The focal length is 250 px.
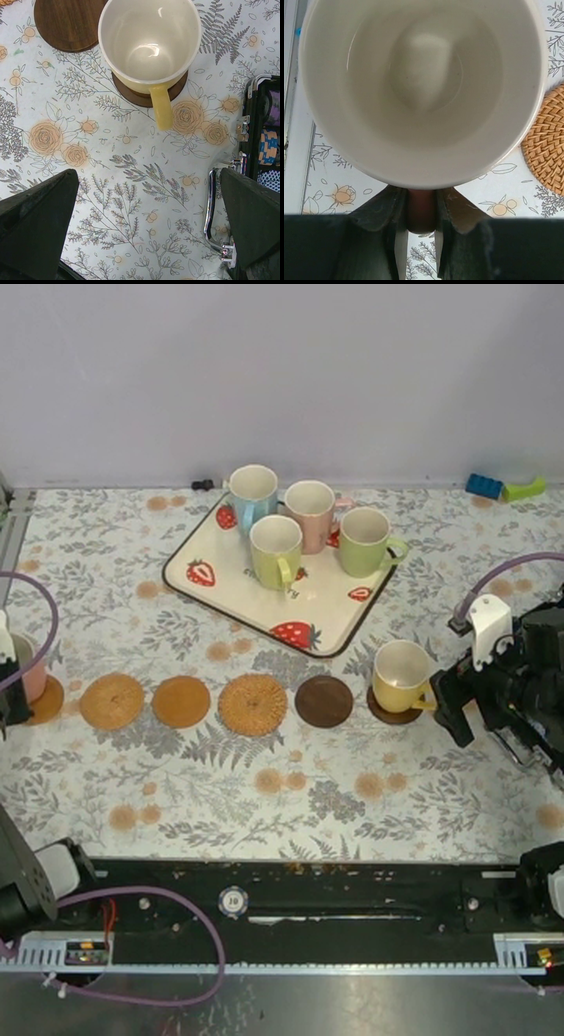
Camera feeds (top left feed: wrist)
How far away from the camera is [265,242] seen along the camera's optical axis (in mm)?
89

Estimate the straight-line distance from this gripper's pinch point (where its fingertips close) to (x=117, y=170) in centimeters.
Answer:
16.4

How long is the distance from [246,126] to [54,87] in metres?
0.227

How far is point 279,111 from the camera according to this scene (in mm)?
255

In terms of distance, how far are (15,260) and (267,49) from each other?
0.328 metres

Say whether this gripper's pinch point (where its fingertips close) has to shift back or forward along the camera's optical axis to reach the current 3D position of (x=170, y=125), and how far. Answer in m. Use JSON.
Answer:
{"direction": "forward", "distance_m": 0.065}

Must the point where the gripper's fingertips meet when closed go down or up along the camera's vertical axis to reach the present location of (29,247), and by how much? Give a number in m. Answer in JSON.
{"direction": "down", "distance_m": 0.019}

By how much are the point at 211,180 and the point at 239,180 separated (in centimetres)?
19.0

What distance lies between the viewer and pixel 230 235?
0.302m

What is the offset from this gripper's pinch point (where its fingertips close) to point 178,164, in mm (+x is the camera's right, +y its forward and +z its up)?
(42, 157, -10)

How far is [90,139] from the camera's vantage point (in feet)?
1.012

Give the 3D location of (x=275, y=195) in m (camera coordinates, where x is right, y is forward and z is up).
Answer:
(0.054, 0.097, -0.022)

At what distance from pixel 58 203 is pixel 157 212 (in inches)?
8.18

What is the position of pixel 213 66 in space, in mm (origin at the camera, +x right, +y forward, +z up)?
(89, 302, 89)

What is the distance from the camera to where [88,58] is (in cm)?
30.6

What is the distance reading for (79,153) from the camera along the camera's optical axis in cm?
30.9

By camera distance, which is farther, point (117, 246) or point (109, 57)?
point (117, 246)

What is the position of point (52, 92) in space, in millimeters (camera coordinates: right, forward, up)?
(-105, 308, 57)

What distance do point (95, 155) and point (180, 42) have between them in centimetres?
16.0

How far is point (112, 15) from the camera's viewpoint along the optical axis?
204mm

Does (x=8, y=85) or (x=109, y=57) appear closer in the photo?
(x=109, y=57)

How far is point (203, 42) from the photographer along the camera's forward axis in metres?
0.301

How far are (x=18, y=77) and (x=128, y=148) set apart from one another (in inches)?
6.21

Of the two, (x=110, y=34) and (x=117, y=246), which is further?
(x=117, y=246)

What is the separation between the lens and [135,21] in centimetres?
23.7
